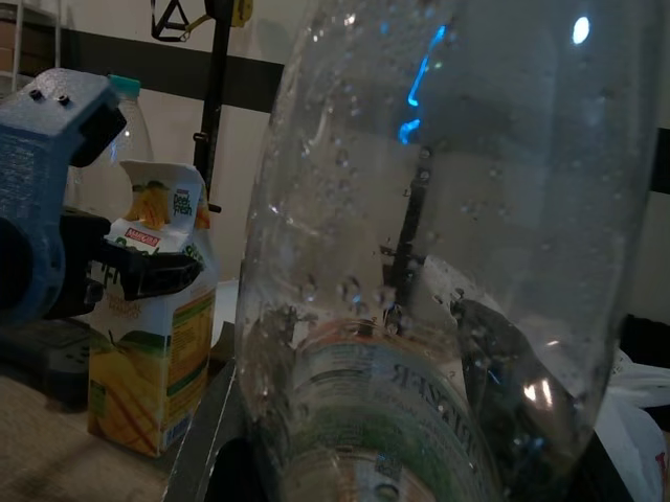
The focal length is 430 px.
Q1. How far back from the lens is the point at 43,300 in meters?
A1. 0.211 m or so.

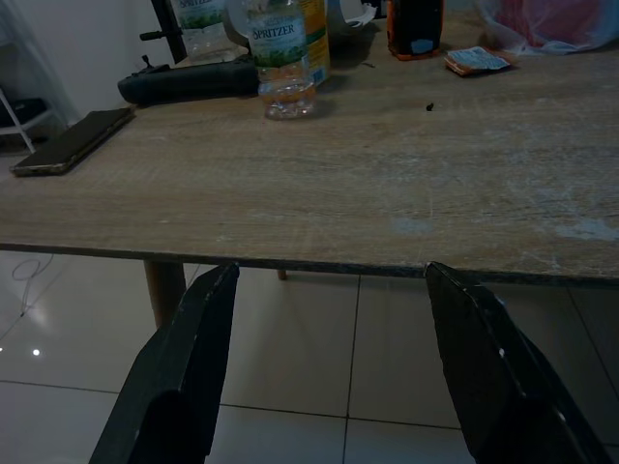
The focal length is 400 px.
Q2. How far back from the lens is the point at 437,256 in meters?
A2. 0.234 m or so.

